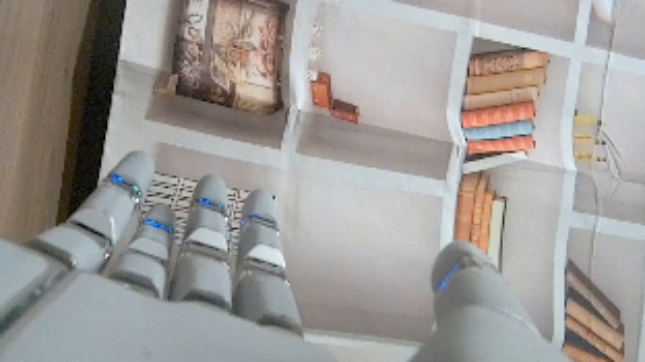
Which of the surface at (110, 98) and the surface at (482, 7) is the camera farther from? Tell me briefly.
My answer is the surface at (482, 7).

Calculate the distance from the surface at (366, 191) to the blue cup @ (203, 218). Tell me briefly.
The camera can't see the blue cup from here.

